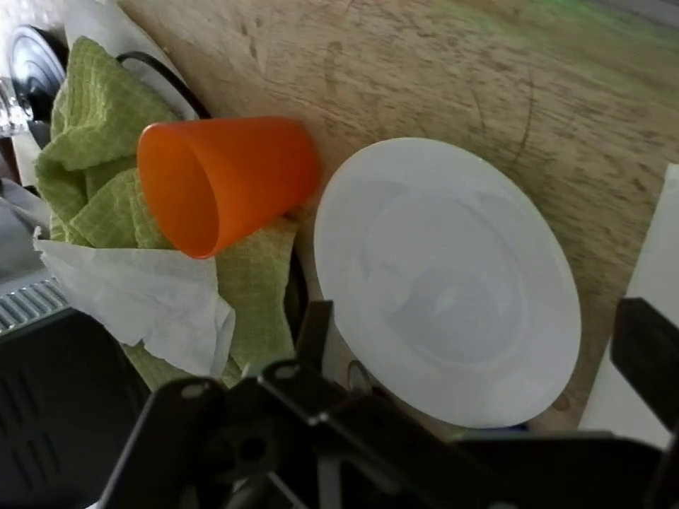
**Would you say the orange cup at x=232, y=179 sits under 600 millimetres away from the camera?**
Yes.

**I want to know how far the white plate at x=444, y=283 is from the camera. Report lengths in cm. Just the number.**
28.4

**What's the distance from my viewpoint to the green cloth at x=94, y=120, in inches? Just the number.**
15.9

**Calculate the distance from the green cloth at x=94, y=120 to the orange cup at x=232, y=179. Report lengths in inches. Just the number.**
7.7

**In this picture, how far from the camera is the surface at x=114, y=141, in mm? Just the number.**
395

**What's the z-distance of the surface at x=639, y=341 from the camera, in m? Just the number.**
0.139

